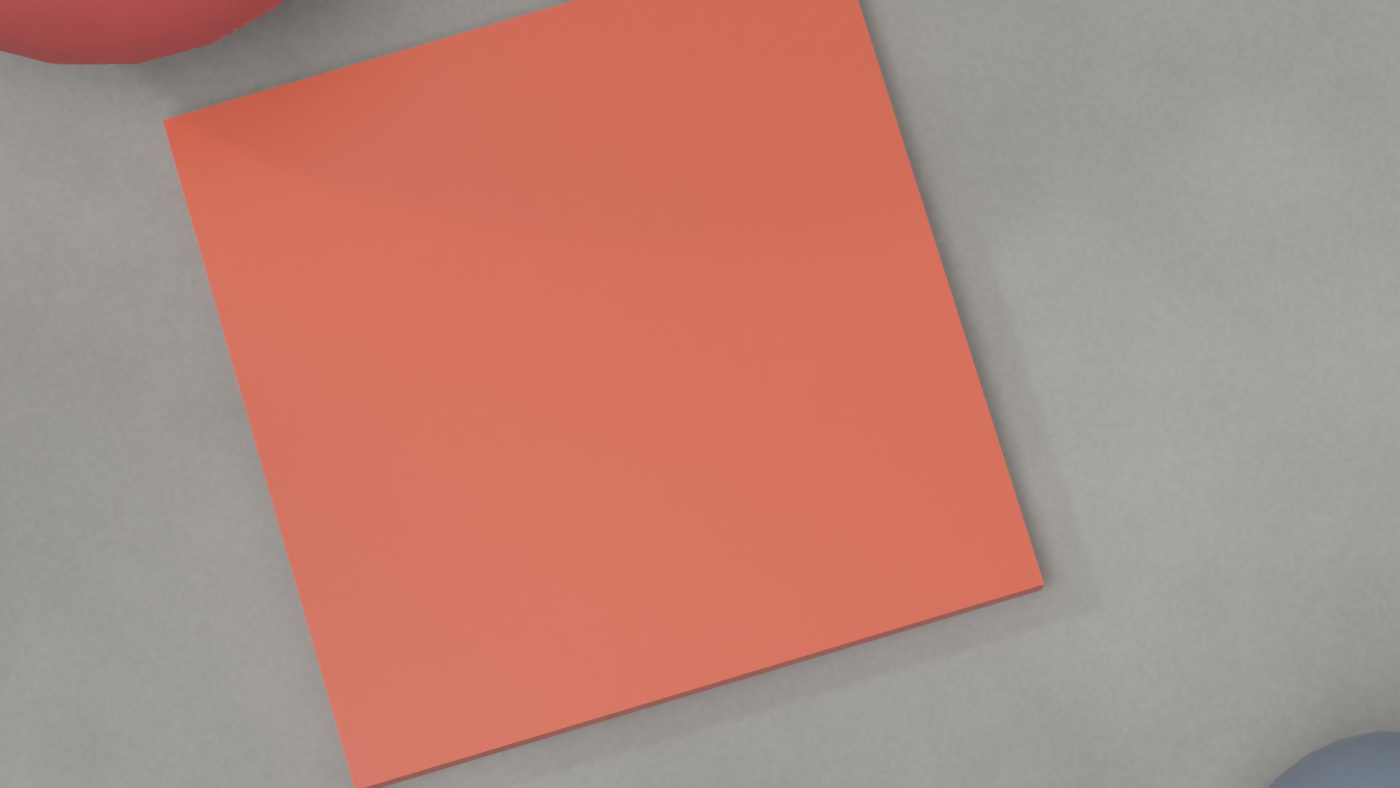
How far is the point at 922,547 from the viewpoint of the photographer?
57.8 cm

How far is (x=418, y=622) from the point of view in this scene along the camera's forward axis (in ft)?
1.89

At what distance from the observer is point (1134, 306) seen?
588 millimetres

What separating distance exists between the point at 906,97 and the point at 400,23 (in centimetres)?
6.4

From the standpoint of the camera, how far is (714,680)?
575 mm

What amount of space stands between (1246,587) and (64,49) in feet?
0.52

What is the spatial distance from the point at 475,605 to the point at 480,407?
2.4 centimetres

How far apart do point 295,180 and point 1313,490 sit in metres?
0.13

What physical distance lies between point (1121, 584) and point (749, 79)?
7.7cm

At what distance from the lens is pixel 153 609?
58.1cm

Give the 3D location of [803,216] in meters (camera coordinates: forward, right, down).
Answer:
(0.586, 0.013, -0.022)

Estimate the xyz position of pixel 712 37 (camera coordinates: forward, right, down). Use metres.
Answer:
(0.590, 0.002, -0.044)

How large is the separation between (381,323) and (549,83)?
0.04 metres

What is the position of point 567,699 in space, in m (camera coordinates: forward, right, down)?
(0.574, -0.016, 0.037)

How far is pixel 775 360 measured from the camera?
1.910 feet

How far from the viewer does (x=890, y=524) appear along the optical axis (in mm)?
578

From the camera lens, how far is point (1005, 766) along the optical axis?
0.58m

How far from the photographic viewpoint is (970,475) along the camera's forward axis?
0.58 meters
